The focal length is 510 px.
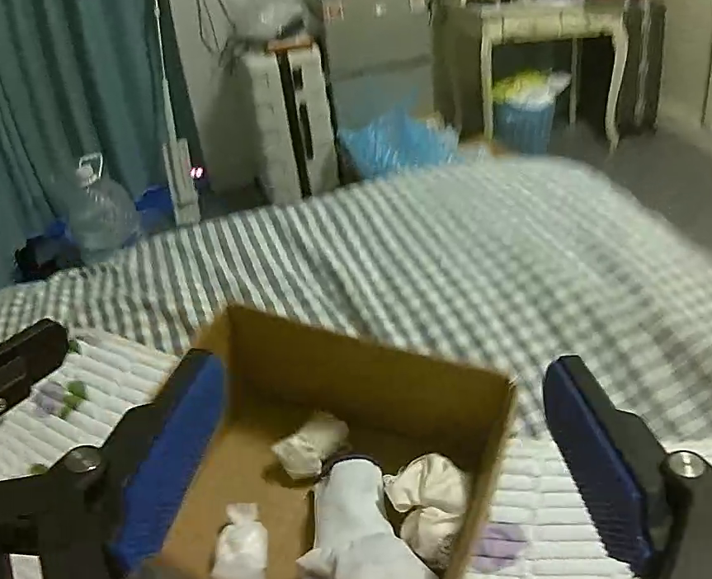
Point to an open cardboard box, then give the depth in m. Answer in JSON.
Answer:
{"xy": [473, 432], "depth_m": 0.354}

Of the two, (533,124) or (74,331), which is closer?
(74,331)

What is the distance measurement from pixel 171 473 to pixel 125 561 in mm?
25

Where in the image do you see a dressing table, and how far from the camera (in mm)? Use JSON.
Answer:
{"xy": [539, 20], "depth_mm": 1668}

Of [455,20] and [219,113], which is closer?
[455,20]

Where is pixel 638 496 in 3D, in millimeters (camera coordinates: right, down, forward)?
(47, 37, 72)

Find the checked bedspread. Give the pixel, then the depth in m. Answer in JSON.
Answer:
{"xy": [469, 247], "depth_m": 0.553}

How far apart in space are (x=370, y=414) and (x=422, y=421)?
4.1cm

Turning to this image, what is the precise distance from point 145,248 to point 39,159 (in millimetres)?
1742

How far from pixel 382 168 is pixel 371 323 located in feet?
3.56

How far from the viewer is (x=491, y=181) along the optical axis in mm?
652

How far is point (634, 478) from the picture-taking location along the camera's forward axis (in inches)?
2.96

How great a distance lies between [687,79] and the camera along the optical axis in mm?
1909

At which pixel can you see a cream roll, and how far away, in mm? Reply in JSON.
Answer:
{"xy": [310, 440], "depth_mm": 373}

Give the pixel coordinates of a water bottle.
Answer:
[98,209]

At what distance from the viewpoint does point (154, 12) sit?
1707 mm

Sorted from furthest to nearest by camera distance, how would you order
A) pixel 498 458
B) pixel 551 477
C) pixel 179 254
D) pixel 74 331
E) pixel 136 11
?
pixel 136 11, pixel 179 254, pixel 74 331, pixel 551 477, pixel 498 458

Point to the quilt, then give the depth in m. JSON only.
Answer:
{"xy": [552, 502], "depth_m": 0.344}

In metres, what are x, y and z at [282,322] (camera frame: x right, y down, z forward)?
(-0.052, 0.024, 0.360)

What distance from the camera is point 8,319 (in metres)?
0.52

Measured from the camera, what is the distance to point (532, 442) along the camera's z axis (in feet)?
1.27

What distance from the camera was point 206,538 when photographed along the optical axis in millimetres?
341

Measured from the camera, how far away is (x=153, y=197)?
2091 mm
